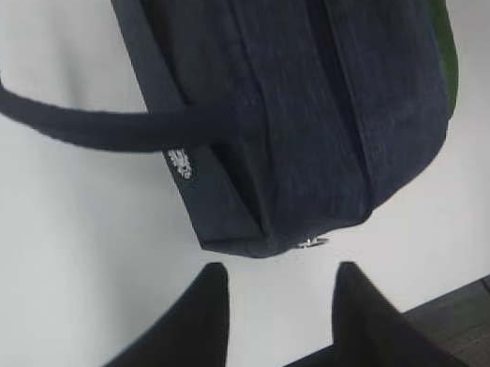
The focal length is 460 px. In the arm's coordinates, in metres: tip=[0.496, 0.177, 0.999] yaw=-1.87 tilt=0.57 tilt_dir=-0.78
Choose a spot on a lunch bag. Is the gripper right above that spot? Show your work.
Lunch bag: at (283, 95)
Where the gripper would land: (185, 258)
Error right in the picture: about 0.018 m
Error up in the picture: about 0.077 m
Picture right, in the arm's axes = (cos(yaw), sin(yaw)) = (cos(-1.87), sin(-1.87)) = (-0.295, -0.956)
Picture up, in the arm's axes = (-sin(yaw), cos(yaw)) = (0.956, -0.295)
Move = error right * picture right + error up * picture up = 0.018 * (-0.295, -0.956) + 0.077 * (0.956, -0.295) = (0.068, -0.040) m
New position = tip + move = (0.496, 0.177) + (0.068, -0.040) = (0.564, 0.137) m
Length of the move = sqrt(0.068^2 + (-0.040)^2) = 0.079 m
Lined up (within 0.02 m)? 0.079 >= 0.02, so no
